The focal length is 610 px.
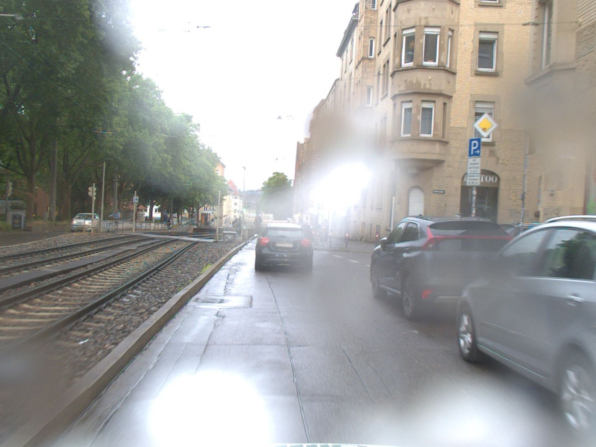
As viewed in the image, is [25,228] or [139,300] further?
[25,228]

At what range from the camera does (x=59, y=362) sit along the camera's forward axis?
607cm

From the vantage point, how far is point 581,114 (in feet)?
45.3

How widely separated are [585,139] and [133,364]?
1178cm

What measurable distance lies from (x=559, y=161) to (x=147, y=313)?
1057 cm

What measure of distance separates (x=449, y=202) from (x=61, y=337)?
26152 millimetres

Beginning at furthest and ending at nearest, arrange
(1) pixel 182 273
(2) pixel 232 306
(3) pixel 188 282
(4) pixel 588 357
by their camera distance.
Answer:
(1) pixel 182 273
(3) pixel 188 282
(2) pixel 232 306
(4) pixel 588 357

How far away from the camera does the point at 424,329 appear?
8.97 m

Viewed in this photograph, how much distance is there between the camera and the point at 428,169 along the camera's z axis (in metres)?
31.5

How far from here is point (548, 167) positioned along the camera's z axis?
1527 cm

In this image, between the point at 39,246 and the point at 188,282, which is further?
the point at 39,246

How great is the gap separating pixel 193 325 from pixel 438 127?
2436 cm

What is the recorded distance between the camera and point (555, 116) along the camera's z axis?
14.4 metres

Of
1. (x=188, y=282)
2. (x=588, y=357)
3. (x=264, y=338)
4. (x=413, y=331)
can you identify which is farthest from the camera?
(x=188, y=282)

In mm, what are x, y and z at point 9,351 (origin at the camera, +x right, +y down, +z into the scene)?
(-3241, 1375, 6754)

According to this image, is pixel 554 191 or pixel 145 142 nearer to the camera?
pixel 554 191

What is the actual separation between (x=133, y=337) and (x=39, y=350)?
1.02 metres

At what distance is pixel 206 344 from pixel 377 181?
33.7m

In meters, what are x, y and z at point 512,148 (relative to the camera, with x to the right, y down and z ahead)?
(10.97, -3.65, 31.14)

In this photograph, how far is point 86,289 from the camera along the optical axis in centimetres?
1307

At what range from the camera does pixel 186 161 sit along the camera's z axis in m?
79.3

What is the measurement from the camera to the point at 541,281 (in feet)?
17.7

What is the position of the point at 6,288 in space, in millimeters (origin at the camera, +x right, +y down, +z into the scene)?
(-5542, 1169, 11452)
